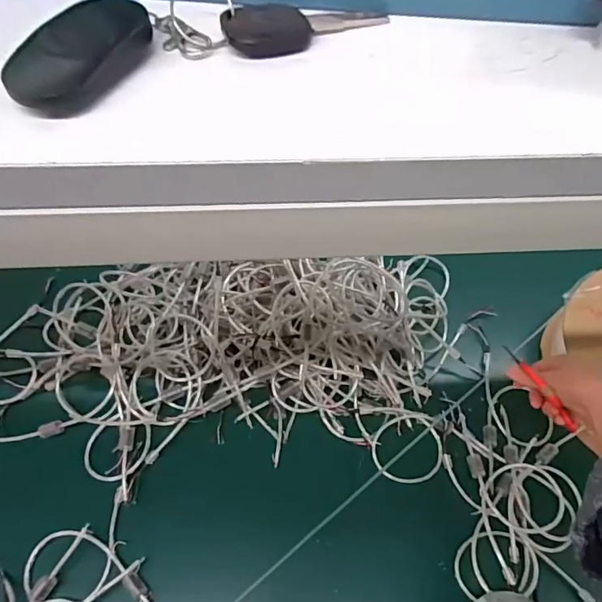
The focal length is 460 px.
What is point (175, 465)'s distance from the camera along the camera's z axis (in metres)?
0.517

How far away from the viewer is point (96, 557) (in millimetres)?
453

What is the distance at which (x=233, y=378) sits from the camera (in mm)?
540

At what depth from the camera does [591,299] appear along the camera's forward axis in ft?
1.927

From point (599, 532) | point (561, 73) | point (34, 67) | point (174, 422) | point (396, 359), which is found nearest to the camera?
point (34, 67)

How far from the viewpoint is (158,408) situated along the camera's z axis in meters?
0.548

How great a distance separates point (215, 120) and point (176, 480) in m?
0.434

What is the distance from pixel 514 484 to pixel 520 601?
123 millimetres

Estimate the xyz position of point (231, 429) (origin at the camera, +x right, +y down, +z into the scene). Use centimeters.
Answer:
(-8.5, 16.3, 54.3)

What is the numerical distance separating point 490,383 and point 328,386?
0.695 ft

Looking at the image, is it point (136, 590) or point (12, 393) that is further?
point (12, 393)

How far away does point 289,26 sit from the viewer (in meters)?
0.211

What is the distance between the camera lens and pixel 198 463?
1.727ft

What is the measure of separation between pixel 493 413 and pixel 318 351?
0.234 metres

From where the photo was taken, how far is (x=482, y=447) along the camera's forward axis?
1.735 ft

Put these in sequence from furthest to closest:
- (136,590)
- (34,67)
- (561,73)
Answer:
(136,590) → (561,73) → (34,67)

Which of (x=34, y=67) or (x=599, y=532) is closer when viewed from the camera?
(x=34, y=67)

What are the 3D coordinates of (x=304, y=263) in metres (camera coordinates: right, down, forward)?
(0.005, -0.037, 0.561)

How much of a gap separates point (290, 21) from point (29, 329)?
0.576 metres

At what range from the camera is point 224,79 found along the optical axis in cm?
20.8

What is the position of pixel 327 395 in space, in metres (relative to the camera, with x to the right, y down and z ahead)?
(0.033, 0.123, 0.555)

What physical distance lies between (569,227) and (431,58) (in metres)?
0.447
